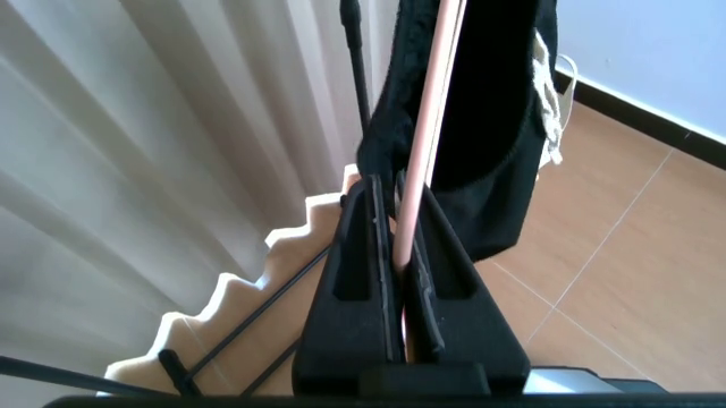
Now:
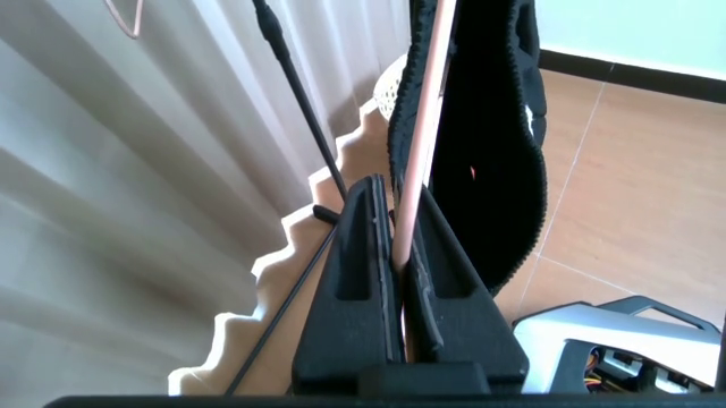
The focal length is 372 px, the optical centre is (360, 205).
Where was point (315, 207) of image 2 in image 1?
[342, 197]
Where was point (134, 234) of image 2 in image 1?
[166, 177]
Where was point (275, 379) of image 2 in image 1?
[260, 350]
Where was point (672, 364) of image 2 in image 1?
out of view
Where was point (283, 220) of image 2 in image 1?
[307, 199]
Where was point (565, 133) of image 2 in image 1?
[616, 190]
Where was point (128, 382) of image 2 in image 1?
[126, 314]
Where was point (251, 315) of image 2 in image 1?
[254, 282]
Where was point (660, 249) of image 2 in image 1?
[686, 338]
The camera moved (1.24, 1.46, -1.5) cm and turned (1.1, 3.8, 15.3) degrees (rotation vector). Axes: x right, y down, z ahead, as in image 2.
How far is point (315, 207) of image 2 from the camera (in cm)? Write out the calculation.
In image 1: (342, 197)
Lens distortion: small
With the camera's turn undone = (342, 197) rotated by (-1.1, -3.8, -15.3) degrees = (317, 212)
Parallax in y = 212 - 207 = 5 px, too small to triangulate
Depth ≈ 141.3 cm
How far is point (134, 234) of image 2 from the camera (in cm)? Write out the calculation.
In image 1: (166, 177)
Lens distortion: small
With the camera's turn undone = (166, 177) rotated by (-1.1, -3.8, -15.3) degrees = (134, 241)
Parallax in y = 241 - 234 = 7 px, too small to triangulate
Depth ≈ 83.9 cm
